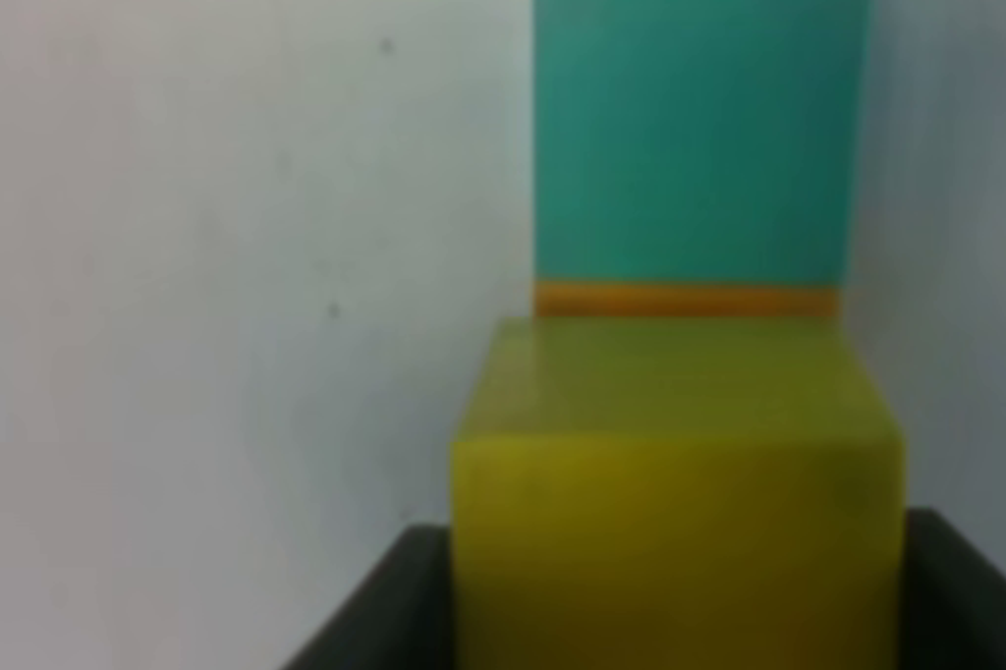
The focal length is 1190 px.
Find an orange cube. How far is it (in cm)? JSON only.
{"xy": [684, 297], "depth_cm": 17.0}
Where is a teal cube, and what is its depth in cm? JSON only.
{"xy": [696, 109], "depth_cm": 16.2}
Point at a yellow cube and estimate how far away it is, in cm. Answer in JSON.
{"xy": [676, 558], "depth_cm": 12.9}
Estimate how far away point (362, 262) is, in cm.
18.5
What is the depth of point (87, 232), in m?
0.180
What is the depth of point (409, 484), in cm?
19.8
